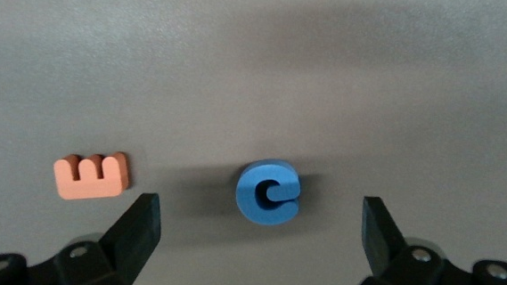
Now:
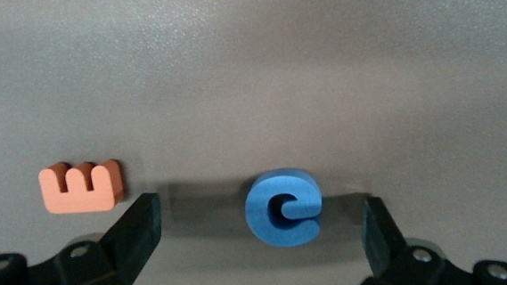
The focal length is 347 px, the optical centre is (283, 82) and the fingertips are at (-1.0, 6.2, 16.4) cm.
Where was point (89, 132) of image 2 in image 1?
[100, 128]
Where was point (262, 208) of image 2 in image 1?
[250, 192]
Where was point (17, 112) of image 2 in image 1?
[34, 110]
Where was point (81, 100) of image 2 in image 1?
[94, 100]
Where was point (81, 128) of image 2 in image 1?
[92, 125]
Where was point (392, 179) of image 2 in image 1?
[359, 168]
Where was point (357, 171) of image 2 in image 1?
[329, 161]
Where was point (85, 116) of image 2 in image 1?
[96, 114]
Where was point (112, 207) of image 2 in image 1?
[119, 193]
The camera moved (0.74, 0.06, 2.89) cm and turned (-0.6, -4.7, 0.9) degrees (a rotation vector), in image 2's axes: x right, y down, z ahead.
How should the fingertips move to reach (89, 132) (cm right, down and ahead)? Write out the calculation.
Same point in image 1: (100, 128)
Lens distortion: small
With the camera's turn undone = (100, 128) rotated by (0.6, 4.7, -0.9) degrees = (136, 125)
Shift in x = 136 - 89 = 47 px
Pixels from centre = 136 - 283 = -147 px
Depth = (focal length * move right - pixels from centre * move ahead) / shift = (347 * 0.74 - (-147) * 2.89) / 47 = (256.78 - (-424.83)) / 47 = 681.61 / 47 = 14.5 cm
Right of the camera = (x - centre x) * depth / focal length = (89 - 283) * 14.5 / 347 = -8.1 cm
Down from the camera = (y - centre y) * depth / focal length = (132 - 82) * 14.5 / 347 = 2.1 cm
Offset = (right, down, depth) - fingertips = (-8.1, 2.1, 14.5) - (-1.0, 6.2, 16.4) = (-7.1, -4.1, -1.9) cm
Would closing now pinch that exact spot? no
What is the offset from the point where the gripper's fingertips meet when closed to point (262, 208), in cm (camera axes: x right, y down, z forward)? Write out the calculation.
Same point in image 1: (250, 192)
Lens distortion: small
With the camera's turn undone = (250, 192) rotated by (0.6, 4.7, -0.9) degrees = (280, 188)
Shift in y = 188 - 208 = -20 px
Pixels from centre = 188 - 82 = 106 px
Depth = (focal length * move down - pixels from centre * move ahead) / shift = (347 * 0.06 - 106 * 2.89) / (-20) = (20.82 - 306.34) / (-20) = -285.52 / (-20) = 14.3 cm
Right of the camera = (x - centre x) * depth / focal length = (262 - 283) * 14.3 / 347 = -0.9 cm
Down from the camera = (y - centre y) * depth / focal length = (208 - 82) * 14.3 / 347 = 5.2 cm
Offset = (right, down, depth) - fingertips = (-0.9, 5.2, 14.3) - (-1.0, 6.2, 16.4) = (0.1, -1.0, -2.1) cm
Would closing now pinch that exact spot? maybe
